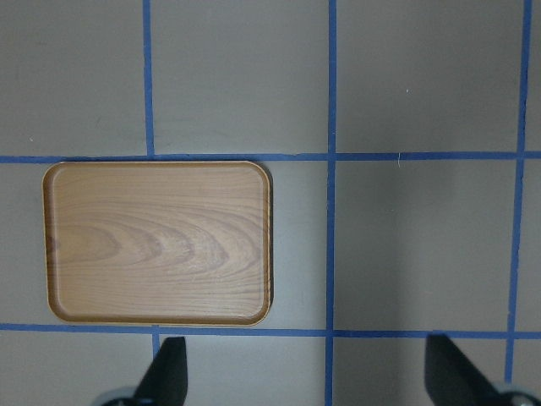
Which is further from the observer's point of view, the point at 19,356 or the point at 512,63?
the point at 19,356

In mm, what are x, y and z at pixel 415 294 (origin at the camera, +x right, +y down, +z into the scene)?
(189, 124, 524)

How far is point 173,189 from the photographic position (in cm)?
52.8

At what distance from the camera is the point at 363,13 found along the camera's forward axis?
49.7 cm

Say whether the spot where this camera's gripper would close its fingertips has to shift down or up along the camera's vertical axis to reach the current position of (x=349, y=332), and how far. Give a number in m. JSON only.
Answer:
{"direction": "down", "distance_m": 0.120}

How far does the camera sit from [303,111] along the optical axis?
512mm

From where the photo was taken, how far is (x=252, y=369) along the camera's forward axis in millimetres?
545

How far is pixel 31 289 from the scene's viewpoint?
55.1cm

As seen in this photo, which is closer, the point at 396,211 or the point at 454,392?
the point at 454,392

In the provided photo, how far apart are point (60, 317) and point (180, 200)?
0.790ft

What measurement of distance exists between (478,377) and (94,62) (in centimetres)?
55.8

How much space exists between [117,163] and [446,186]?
43.9 cm

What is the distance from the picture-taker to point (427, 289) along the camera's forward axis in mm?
522

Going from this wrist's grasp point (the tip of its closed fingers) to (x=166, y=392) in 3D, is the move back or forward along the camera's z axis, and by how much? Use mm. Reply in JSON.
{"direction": "back", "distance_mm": 40}

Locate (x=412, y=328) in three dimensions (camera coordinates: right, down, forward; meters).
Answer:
(0.186, 0.171, 0.528)

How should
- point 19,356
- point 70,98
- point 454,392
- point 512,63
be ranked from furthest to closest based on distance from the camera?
point 19,356
point 70,98
point 512,63
point 454,392

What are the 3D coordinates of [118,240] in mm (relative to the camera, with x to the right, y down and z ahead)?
(-214, 53, 538)

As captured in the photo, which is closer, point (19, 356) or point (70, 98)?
point (70, 98)

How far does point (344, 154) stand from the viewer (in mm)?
514

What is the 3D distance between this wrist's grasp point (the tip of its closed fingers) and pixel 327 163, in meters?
0.376

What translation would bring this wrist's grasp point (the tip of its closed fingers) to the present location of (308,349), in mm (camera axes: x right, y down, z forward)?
(35, 145, 378)

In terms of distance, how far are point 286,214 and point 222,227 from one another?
88 mm

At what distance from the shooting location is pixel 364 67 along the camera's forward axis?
503mm

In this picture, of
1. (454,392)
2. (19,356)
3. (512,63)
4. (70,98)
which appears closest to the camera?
(454,392)

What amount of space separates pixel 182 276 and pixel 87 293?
13.8 cm

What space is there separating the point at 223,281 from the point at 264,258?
6.4 centimetres

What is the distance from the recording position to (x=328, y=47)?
1.651ft
